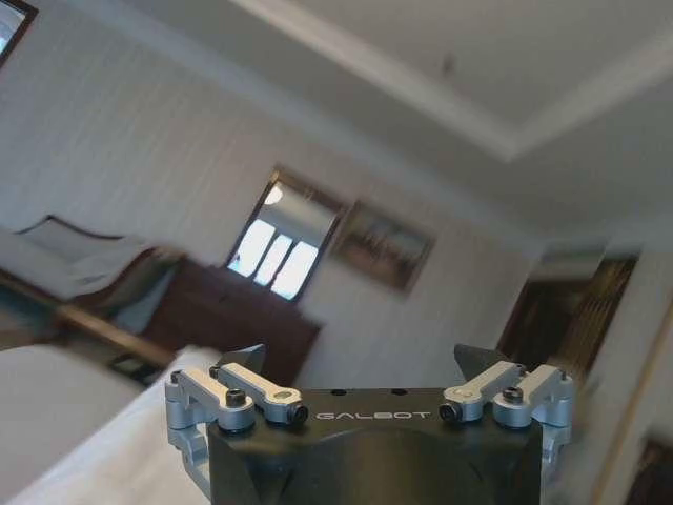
Of the surface at <653, 46> and the surface at <376, 130>, which one is farther from the camera?
Answer:
surface at <376, 130>
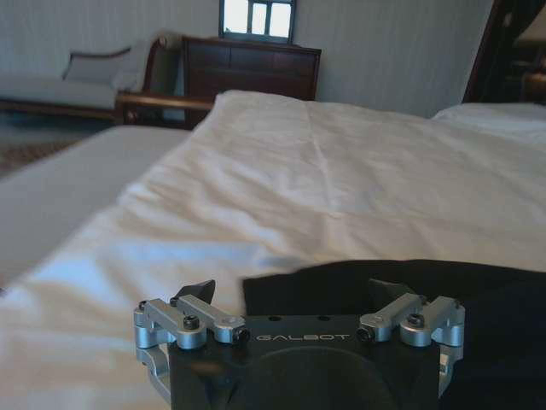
Of the surface at <351, 132> and the surface at <35, 338>, which one is farther from the camera?
Answer:
surface at <351, 132>
